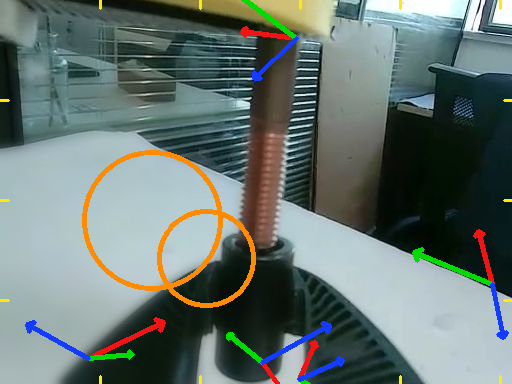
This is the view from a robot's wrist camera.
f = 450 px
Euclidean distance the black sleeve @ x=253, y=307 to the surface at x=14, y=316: 0.282 m
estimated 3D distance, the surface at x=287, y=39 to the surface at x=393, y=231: 0.876 m
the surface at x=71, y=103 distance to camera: 0.868 m
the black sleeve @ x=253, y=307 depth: 0.121 m
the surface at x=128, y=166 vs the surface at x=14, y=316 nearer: the surface at x=14, y=316
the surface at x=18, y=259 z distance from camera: 0.401 m
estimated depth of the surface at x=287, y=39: 0.116 m
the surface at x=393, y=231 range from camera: 0.937 m
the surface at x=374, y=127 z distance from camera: 1.928 m
